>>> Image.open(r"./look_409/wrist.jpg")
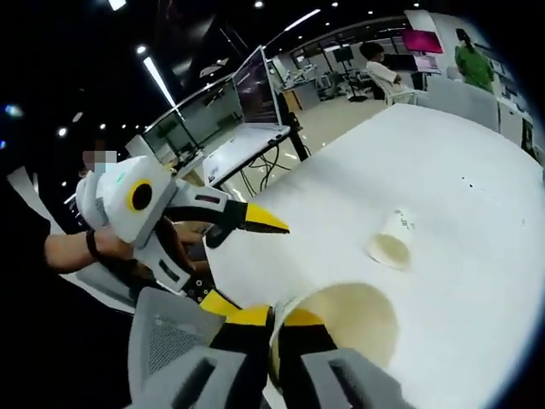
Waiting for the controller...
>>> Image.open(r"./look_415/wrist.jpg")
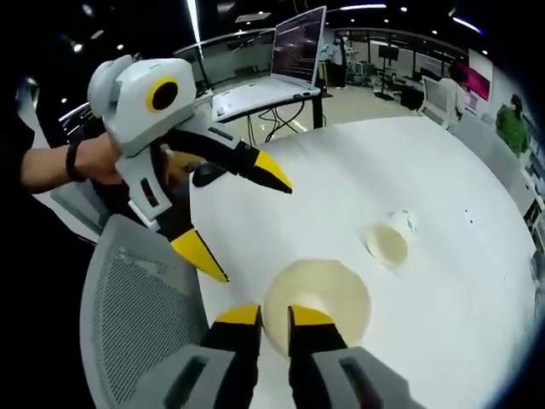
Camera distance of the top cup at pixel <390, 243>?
21.5 centimetres
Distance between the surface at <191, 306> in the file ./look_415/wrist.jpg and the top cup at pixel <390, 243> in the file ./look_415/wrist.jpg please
32.5 centimetres
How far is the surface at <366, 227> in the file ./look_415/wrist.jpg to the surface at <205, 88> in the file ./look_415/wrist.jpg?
603.5 centimetres
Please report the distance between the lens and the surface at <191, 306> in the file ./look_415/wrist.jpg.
25.1 centimetres
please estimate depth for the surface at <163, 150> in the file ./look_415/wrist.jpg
14.5 centimetres
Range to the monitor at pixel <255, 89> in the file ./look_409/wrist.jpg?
42.7 centimetres
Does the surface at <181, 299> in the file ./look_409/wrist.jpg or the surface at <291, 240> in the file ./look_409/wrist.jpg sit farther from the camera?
The surface at <291, 240> in the file ./look_409/wrist.jpg
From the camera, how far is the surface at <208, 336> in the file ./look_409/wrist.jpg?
25.8 centimetres
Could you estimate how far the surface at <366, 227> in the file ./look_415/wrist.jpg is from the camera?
28.5 centimetres
